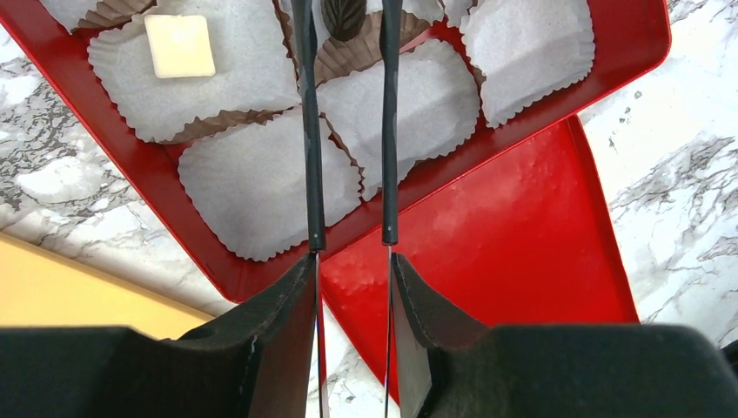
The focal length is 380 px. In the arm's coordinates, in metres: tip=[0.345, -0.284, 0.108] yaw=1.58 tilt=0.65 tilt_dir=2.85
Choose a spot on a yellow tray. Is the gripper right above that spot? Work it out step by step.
Yellow tray: pixel (57, 293)
Where the gripper would land: (336, 225)
Error right in the picture ≈ -0.155 m
Error up in the picture ≈ -0.042 m
Picture right, in the arm's axes = (cos(yaw), sin(yaw)) = (cos(1.58), sin(1.58)) = (-0.009, 1.000)
Picture up, in the arm's axes = (-sin(yaw), cos(yaw)) = (-1.000, -0.009)
Move = error right × picture right + error up × picture up = -0.155 × (-0.009, 1.000) + (-0.042) × (-1.000, -0.009) = (0.043, -0.155) m
Goal = tip + move = (0.345, -0.284) + (0.043, -0.155) = (0.388, -0.439) m
Length of the move = √(0.043² + (-0.155)²) = 0.161 m
Lined up (within 0.02 m)? 0.161 ≥ 0.02, so no
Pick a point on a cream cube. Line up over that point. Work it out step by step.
Cream cube: pixel (177, 32)
Where the gripper would land: (336, 225)
Error right in the picture ≈ -0.069 m
Error up in the picture ≈ 0.094 m
Picture right, in the arm's axes = (cos(yaw), sin(yaw)) = (cos(1.58), sin(1.58)) = (-0.009, 1.000)
Picture up, in the arm's axes = (-sin(yaw), cos(yaw)) = (-1.000, -0.009)
Move = error right × picture right + error up × picture up = -0.069 × (-0.009, 1.000) + 0.094 × (-1.000, -0.009) = (-0.093, -0.070) m
Goal = tip + move = (0.345, -0.284) + (-0.093, -0.070) = (0.252, -0.354) m
Length of the move = √((-0.093)² + (-0.070)²) = 0.116 m
Lined up before moving (within 0.02 m)? 0.116 ≥ 0.02, so no
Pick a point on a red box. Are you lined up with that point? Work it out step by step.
Red box: pixel (516, 239)
Where the gripper would land: (336, 225)
Error right in the picture ≈ 0.134 m
Error up in the picture ≈ -0.030 m
Picture right, in the arm's axes = (cos(yaw), sin(yaw)) = (cos(1.58), sin(1.58)) = (-0.009, 1.000)
Picture up, in the arm's axes = (-sin(yaw), cos(yaw)) = (-1.000, -0.009)
Move = error right × picture right + error up × picture up = 0.134 × (-0.009, 1.000) + (-0.030) × (-1.000, -0.009) = (0.029, 0.134) m
Goal = tip + move = (0.345, -0.284) + (0.029, 0.134) = (0.374, -0.150) m
Length of the move = √(0.029² + 0.134²) = 0.137 m
Lined up (within 0.02 m)? 0.137 ≥ 0.02, so no
